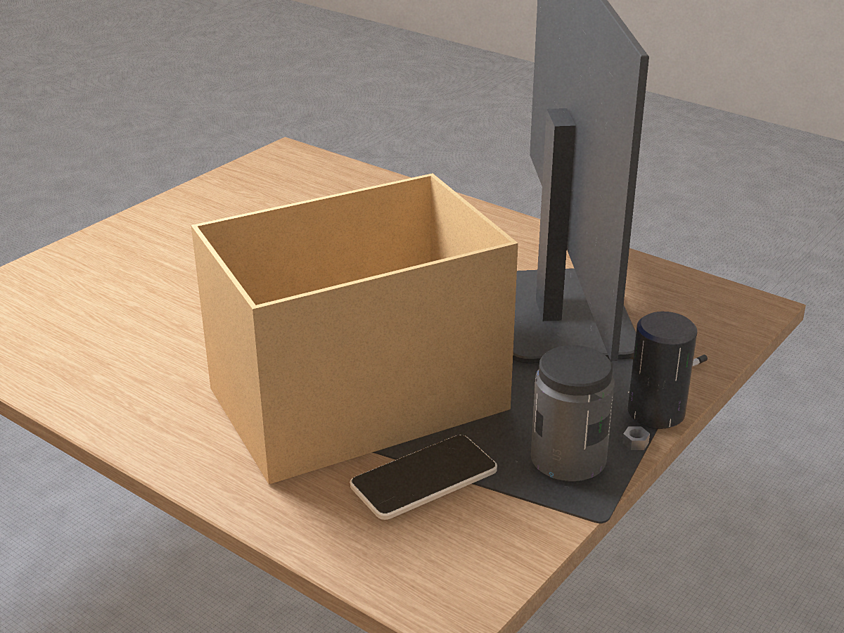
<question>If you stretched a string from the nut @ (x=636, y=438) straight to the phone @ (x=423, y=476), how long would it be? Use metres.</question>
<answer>0.24 m</answer>
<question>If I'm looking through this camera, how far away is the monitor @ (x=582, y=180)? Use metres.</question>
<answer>1.35 m</answer>
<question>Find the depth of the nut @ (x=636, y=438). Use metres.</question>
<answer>1.29 m</answer>
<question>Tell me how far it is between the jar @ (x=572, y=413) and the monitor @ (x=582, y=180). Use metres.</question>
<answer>0.30 m</answer>
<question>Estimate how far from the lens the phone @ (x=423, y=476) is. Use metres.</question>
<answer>1.24 m</answer>
